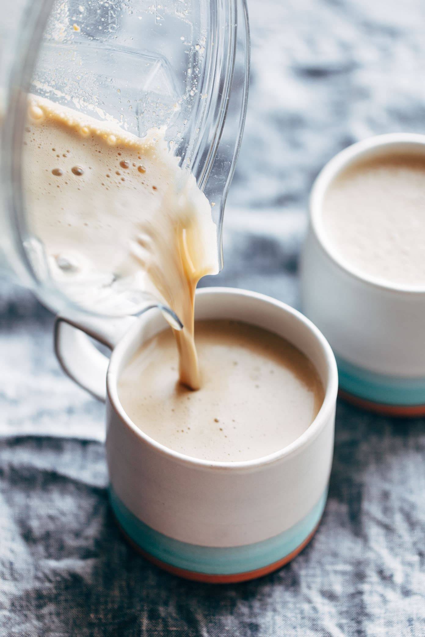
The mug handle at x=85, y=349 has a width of 3 cm.
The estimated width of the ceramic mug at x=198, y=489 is 9 cm.
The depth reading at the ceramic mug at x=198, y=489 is 40 cm.
